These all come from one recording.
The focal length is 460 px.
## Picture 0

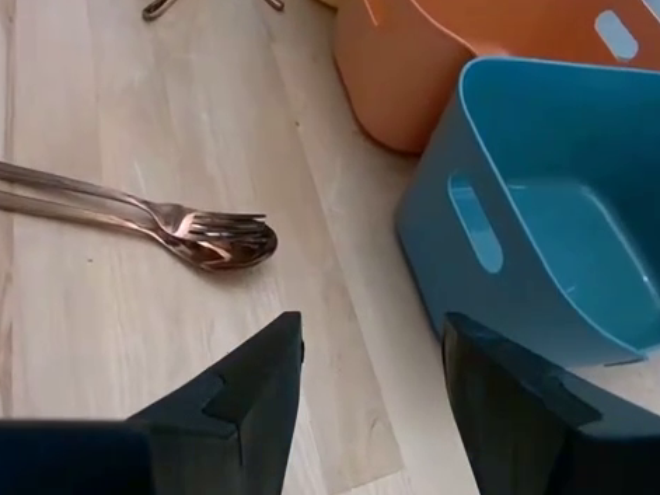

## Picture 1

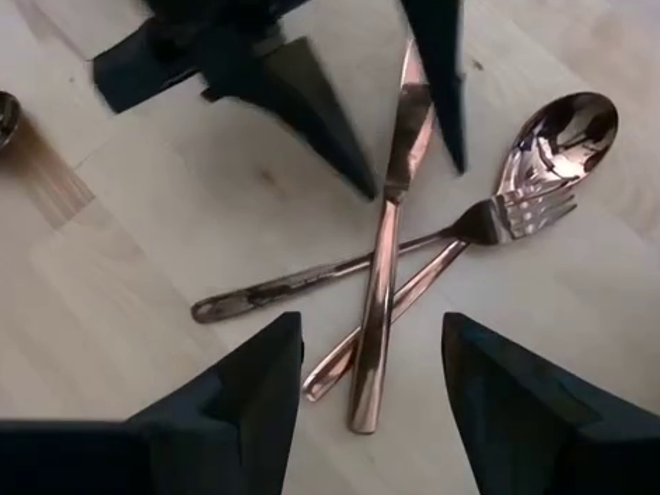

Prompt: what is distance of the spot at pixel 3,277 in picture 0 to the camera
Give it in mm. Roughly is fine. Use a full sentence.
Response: The distance from the camera to the spot at pixel 3,277 in picture 0 is 233 mm.

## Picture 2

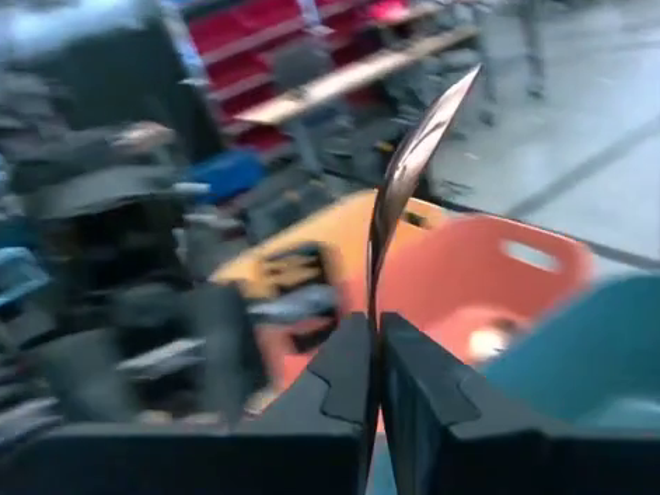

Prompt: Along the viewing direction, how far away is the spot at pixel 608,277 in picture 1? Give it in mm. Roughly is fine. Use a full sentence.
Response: The spot at pixel 608,277 in picture 1 is at a depth of 224 mm.

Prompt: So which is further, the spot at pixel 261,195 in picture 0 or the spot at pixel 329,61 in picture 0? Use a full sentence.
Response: Of the spot at pixel 261,195 in picture 0 and the spot at pixel 329,61 in picture 0, the one with the larger depth is the spot at pixel 329,61 in picture 0.

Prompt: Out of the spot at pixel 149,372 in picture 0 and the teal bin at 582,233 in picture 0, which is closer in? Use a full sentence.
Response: In the depth comparison of the spot at pixel 149,372 in picture 0 and the teal bin at 582,233 in picture 0, the closer one is the spot at pixel 149,372 in picture 0.

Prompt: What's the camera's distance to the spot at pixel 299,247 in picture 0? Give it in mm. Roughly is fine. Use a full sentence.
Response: The distance from the camera to the spot at pixel 299,247 in picture 0 comes out to 301 mm.

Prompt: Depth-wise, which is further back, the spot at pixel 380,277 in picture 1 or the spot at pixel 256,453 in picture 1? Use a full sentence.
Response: Of the spot at pixel 380,277 in picture 1 and the spot at pixel 256,453 in picture 1, the one sitting further away is the spot at pixel 380,277 in picture 1.

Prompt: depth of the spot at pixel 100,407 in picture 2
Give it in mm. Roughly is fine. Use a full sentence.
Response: The spot at pixel 100,407 in picture 2 sits 156 mm from the camera.

